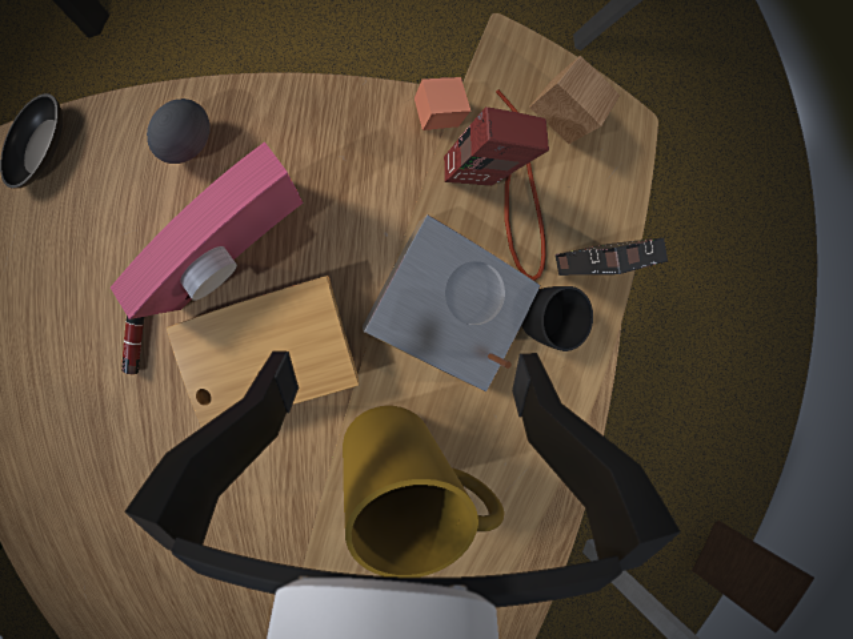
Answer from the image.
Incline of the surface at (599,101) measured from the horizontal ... 0°
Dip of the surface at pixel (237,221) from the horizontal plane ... 89°
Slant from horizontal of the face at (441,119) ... 89°
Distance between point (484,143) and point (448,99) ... 73 millimeters
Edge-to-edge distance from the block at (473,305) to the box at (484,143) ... 35 millimeters
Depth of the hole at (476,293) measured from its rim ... 5 millimeters
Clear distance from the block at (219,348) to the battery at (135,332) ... 32 millimeters
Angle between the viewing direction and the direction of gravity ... 14°
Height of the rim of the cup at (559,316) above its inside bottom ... 34 millimeters
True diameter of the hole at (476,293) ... 41 millimeters
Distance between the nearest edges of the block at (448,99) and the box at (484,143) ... 23 millimeters
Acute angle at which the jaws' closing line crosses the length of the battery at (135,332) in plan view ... 75°
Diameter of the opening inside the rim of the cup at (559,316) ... 42 millimeters
